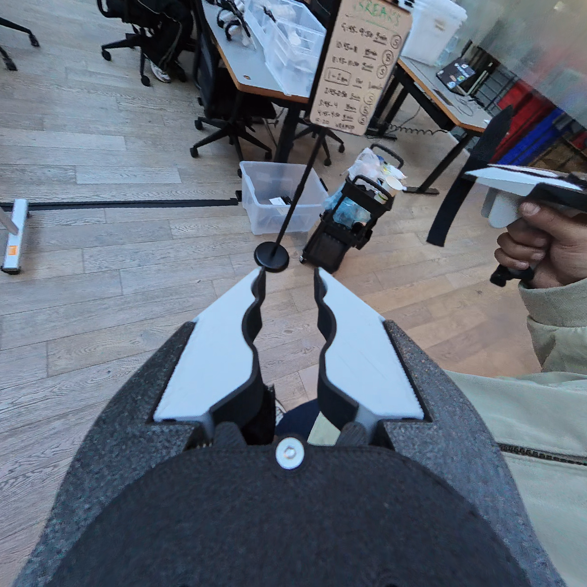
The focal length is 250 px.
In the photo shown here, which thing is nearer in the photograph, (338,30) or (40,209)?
(338,30)

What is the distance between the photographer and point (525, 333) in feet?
7.30

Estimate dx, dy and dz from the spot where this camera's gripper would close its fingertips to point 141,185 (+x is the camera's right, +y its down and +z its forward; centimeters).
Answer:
(-104.4, -72.9, 154.1)

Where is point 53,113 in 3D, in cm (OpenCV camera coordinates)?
(-170.8, -127.9, 175.3)

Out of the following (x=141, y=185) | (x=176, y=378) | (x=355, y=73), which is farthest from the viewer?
(x=141, y=185)

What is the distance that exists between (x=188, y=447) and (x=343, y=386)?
0.136ft

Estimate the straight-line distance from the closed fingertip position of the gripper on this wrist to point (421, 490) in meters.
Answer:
0.12

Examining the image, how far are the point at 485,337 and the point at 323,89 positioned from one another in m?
2.18

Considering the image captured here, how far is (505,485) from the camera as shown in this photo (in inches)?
1.99

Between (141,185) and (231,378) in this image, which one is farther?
(141,185)

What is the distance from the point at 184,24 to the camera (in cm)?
201.4

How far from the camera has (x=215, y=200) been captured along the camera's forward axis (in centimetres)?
183.2

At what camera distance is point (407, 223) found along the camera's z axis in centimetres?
248.9

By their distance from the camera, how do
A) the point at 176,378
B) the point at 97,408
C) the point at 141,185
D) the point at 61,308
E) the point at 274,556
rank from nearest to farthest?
1. the point at 274,556
2. the point at 176,378
3. the point at 97,408
4. the point at 61,308
5. the point at 141,185

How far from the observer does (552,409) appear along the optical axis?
0.23m

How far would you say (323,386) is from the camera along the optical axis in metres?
0.07

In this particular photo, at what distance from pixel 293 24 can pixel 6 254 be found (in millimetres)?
1929

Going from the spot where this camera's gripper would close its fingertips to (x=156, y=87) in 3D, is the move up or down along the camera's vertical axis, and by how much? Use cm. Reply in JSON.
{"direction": "up", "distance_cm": 188.9}

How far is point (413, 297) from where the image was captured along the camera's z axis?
2.00 m

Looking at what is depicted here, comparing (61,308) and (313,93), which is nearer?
(313,93)

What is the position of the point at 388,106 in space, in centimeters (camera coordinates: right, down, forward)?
(138.6, -273.0, 359.7)

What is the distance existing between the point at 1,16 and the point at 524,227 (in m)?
3.98

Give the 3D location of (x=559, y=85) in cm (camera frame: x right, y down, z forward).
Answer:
(339.9, -265.4, 314.2)

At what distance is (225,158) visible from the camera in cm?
209.4

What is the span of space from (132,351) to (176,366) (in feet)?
4.51

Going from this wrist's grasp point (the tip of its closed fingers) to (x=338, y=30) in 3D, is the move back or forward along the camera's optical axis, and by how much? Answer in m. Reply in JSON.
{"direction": "forward", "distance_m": 0.568}

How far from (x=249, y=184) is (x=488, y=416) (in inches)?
63.12
